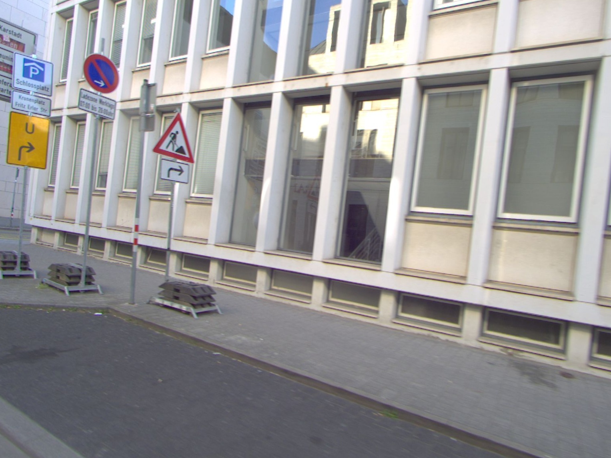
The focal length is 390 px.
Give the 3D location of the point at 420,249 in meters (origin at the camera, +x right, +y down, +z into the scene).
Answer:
(1.83, 0.32, 6.29)

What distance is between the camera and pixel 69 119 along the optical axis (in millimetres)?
11857

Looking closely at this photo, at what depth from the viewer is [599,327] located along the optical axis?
482 centimetres

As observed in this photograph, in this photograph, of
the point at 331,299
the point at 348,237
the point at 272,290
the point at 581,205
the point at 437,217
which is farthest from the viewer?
the point at 348,237

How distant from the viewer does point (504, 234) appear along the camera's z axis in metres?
5.70

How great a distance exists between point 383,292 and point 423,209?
1.44m

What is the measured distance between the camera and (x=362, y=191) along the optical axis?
28.6ft

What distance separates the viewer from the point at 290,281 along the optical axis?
24.9 ft

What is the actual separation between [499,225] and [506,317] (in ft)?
4.19

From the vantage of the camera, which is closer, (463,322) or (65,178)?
(463,322)

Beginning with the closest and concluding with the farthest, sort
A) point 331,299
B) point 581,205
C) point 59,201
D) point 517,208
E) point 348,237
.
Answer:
point 581,205, point 517,208, point 331,299, point 59,201, point 348,237

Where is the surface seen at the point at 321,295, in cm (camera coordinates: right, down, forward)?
(30, 115, 705)

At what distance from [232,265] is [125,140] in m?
4.85

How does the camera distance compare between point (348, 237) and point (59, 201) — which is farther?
point (348, 237)

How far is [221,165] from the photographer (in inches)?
328

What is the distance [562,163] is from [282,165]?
4680 millimetres

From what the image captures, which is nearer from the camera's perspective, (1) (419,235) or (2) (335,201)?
(1) (419,235)

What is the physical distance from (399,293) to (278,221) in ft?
9.17

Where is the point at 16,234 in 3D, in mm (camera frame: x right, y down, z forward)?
(-13437, 253, 18372)

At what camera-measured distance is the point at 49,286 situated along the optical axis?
21.8 ft

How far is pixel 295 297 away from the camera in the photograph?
7.45 metres

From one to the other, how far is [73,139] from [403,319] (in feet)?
36.0

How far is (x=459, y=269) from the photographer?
5.98 meters
